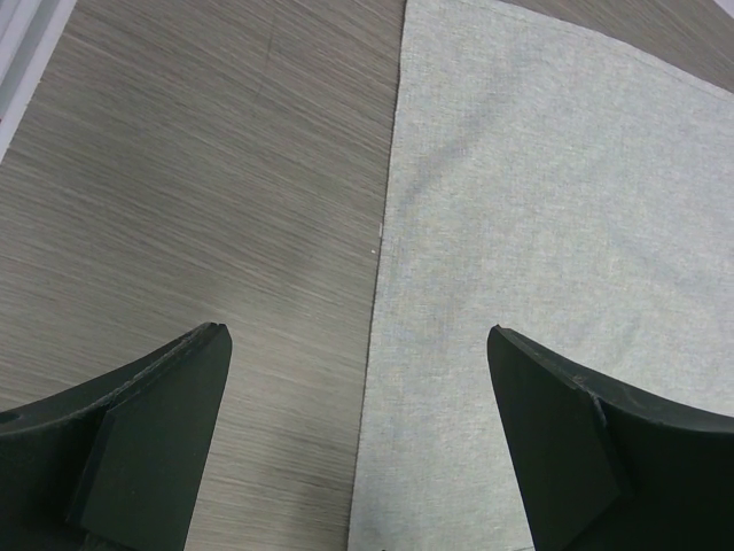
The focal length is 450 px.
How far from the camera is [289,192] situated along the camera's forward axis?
33.0 cm

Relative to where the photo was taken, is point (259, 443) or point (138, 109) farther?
point (259, 443)

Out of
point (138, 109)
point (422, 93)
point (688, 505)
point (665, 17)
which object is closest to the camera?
point (688, 505)

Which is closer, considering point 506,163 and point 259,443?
point 259,443

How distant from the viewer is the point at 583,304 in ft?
1.394

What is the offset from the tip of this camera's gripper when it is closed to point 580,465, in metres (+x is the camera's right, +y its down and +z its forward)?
(0.045, 0.018, -0.062)

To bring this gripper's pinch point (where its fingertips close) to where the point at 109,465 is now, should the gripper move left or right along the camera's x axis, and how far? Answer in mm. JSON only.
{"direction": "left", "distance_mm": 42}

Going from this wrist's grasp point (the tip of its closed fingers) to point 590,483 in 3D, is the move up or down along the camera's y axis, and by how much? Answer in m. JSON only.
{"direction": "down", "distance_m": 0.020}

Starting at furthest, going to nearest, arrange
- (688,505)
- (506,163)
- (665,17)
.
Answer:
(665,17) → (506,163) → (688,505)

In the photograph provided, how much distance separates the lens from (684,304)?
18.52 inches

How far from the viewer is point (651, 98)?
0.442 meters

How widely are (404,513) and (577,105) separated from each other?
1.292 feet

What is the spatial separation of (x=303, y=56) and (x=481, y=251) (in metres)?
0.209

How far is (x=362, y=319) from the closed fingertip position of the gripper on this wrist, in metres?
0.206

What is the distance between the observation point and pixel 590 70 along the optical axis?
16.32 inches

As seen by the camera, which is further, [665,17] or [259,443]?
[665,17]

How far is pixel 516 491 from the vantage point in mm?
412

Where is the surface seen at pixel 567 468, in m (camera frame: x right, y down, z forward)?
(0.041, 0.040, 0.093)

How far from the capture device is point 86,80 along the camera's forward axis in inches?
11.16

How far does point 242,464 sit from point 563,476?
28.6cm

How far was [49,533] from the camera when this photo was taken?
0.067 metres

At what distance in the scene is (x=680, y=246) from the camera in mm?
464

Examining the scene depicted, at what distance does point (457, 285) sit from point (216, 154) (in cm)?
21.4

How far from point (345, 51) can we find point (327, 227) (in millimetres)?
134

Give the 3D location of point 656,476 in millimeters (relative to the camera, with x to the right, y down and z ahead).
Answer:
(42, 29, 65)

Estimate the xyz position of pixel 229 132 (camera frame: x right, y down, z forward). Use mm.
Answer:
(-97, -102, 314)

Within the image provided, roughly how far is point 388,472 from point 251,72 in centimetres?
32.4
